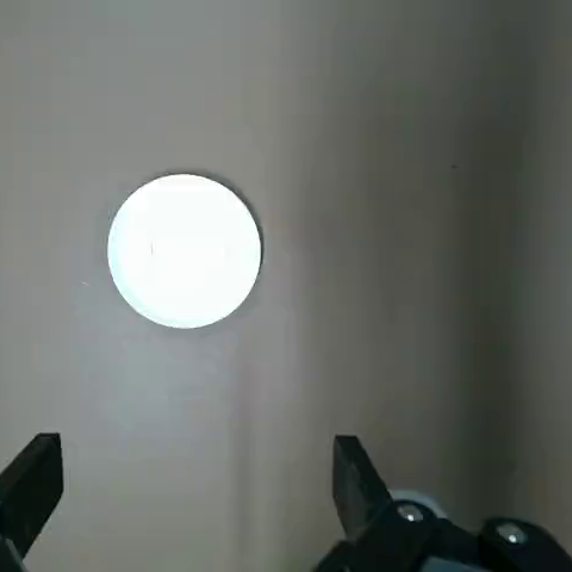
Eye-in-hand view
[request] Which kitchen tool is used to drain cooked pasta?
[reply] A colander
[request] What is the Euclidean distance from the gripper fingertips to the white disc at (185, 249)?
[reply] 42.9 centimetres
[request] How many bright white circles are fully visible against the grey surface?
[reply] There is one bright white circle.
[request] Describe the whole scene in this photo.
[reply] A bright white circle stands out against a plain greyish surface with soft, dark shadowing toward the right. Black gripper parts reach in from the bottom corners, and the ones on the right have shiny round fasteners.
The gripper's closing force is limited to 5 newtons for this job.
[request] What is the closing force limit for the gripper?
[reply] The closing force is limited to 5 newtons.
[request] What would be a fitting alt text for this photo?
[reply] A glowing white round shape on a plain grey surface, with black gripper fingers at the lower edge.
